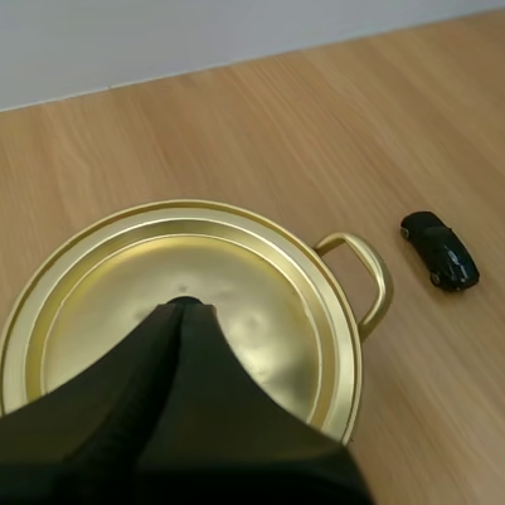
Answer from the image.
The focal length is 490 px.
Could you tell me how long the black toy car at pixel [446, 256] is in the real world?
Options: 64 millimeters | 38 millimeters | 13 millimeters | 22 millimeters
64 millimeters

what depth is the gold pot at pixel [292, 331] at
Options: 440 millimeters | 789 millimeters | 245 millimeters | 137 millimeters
245 millimeters

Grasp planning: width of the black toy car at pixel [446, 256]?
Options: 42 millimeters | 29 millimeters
29 millimeters

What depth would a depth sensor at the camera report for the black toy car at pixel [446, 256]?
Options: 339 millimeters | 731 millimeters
339 millimeters

